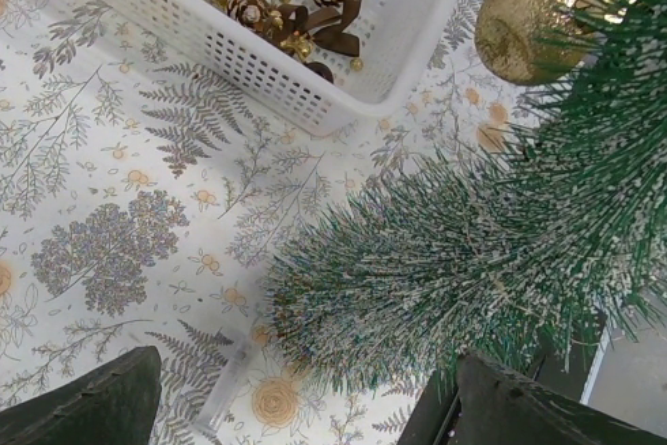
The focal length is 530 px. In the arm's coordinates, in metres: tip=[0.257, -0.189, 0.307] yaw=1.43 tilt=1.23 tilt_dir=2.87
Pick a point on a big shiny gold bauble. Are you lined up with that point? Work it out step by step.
Big shiny gold bauble: at (526, 8)
Spot straight below the gripper: (180, 437)
Offset right in the image ≈ 0.055 m
Offset up in the image ≈ 0.106 m
Image right, in the arm's axes = (cos(yaw), sin(yaw)) = (cos(1.43), sin(1.43)) = (0.140, 0.990)
Image up, in the arm's axes = (-sin(yaw), cos(yaw)) = (-0.990, 0.140)
Move = offset right × image right + offset up × image up = 0.055 × (0.140, 0.990) + 0.106 × (-0.990, 0.140) = (-0.097, 0.069) m
Target = tip + move = (0.257, -0.189) + (-0.097, 0.069) = (0.160, -0.120) m
Distance to move = √((-0.097)² + 0.069²) = 0.119 m
Lined up (within 0.02 m)? 0.119 ≥ 0.02, so no
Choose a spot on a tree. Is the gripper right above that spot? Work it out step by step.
Tree: at (584, 221)
Spot straight below the gripper: (180, 437)
Offset right in the image ≈ 0.090 m
Offset up in the image ≈ 0.050 m
Image right, in the arm's axes = (cos(yaw), sin(yaw)) = (cos(1.43), sin(1.43)) = (0.140, 0.990)
Image up, in the arm's axes = (-sin(yaw), cos(yaw)) = (-0.990, 0.140)
Move = offset right × image right + offset up × image up = 0.090 × (0.140, 0.990) + 0.050 × (-0.990, 0.140) = (-0.037, 0.096) m
Target = tip + move = (0.257, -0.189) + (-0.037, 0.096) = (0.220, -0.093) m
Distance to move = √((-0.037)² + 0.096²) = 0.103 m
Lined up (within 0.02 m)? 0.103 ≥ 0.02, so no
